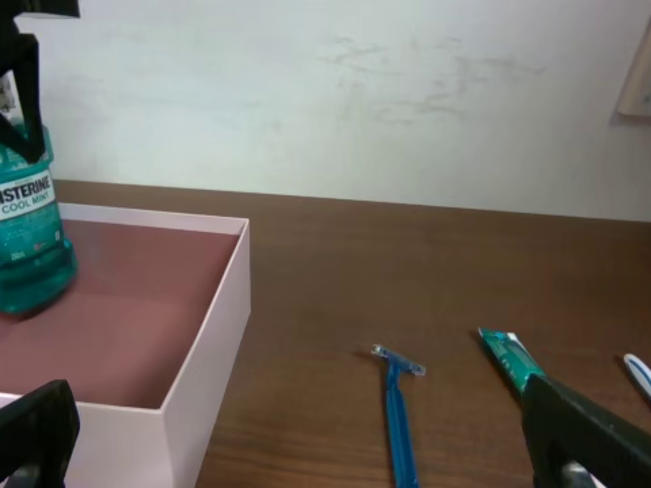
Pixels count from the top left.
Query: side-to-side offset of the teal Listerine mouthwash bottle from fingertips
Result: 19.0 cm left
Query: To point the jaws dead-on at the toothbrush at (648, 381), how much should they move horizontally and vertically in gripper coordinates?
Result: 26.7 cm right and 15.7 cm down
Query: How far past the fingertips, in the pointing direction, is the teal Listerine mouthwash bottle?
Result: 20.5 cm
